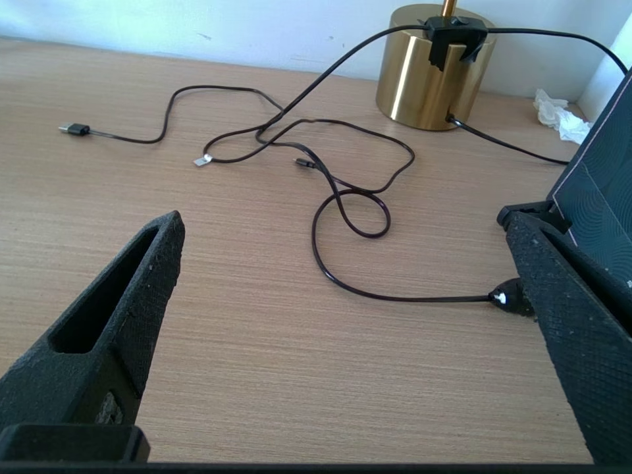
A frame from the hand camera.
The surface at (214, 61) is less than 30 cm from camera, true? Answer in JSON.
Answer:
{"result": false}
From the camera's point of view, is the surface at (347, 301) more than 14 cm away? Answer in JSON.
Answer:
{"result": true}
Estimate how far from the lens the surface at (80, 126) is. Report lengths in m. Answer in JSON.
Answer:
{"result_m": 0.432}
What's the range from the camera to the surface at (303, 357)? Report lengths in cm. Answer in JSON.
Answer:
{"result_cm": 29.6}
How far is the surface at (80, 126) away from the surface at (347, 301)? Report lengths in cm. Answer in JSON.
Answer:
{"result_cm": 32.9}
